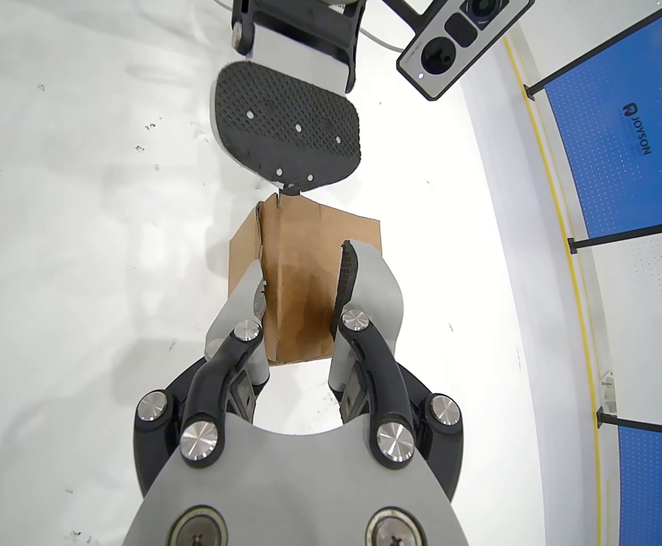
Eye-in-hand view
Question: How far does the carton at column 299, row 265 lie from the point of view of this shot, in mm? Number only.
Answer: 127

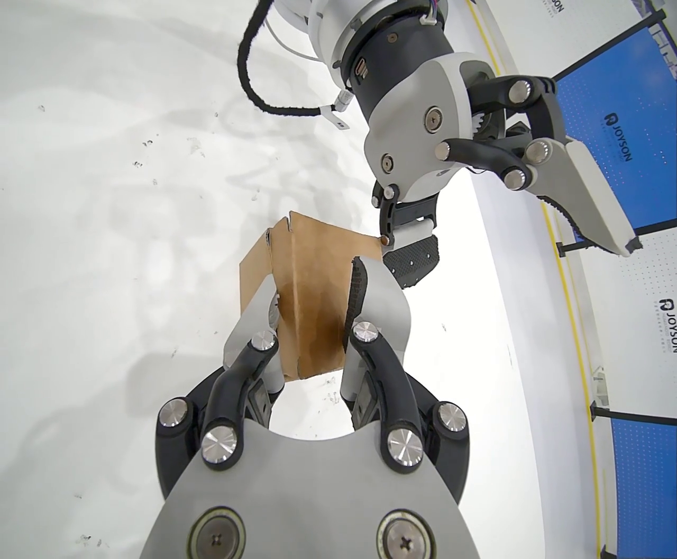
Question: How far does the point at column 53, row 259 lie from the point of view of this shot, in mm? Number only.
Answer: 161

